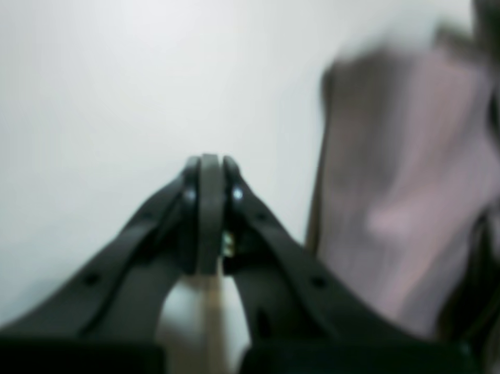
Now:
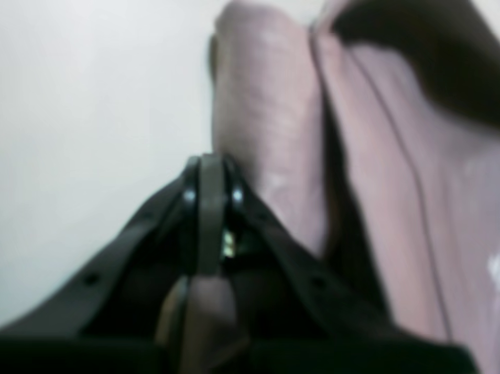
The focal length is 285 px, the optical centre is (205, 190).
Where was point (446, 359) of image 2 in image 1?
on the gripper
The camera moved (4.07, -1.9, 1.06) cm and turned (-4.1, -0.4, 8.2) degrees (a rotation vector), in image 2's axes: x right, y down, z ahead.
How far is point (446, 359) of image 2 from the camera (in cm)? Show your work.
Match in image 1: it moves with the camera, so can't triangulate
Depth by eye: about 4.2 cm
